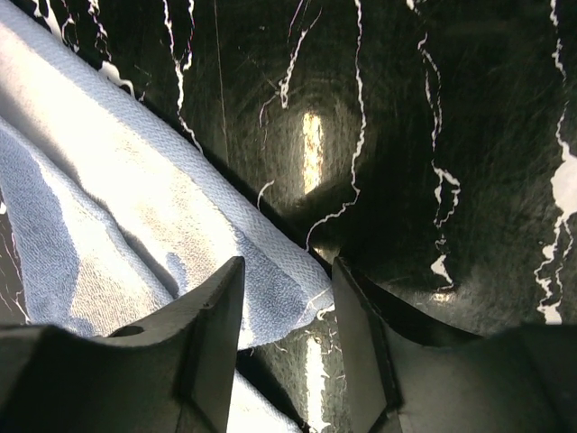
I want to know how far the spot at (334,88) is from the camera. Reply in plain English.
Looks like 12.6 cm.

Using depth, how far is the spot at (189,203) from the spot at (169,336)? Reply in plain English.
Roughly 10.6 cm in a straight line.

Work out which of the spot at (229,140) and the spot at (169,336) is closer to the camera. Reply in plain English.
The spot at (169,336), by the look of it.

I want the depth gap: how far behind the spot at (191,381) is the spot at (453,78)? Reply in plain English.
3.7 cm farther.

How far into the scene is the spot at (345,36), counting from the camera? Reply in plain English.
Looks like 11.8 cm.

Can you tell if the spot at (189,203) is more than 40 cm away from the camera? Return a boolean.
false

Estimate the distance that separates the spot at (345,36) and the spot at (334,88). Reply in plain English.
Around 1.7 cm.

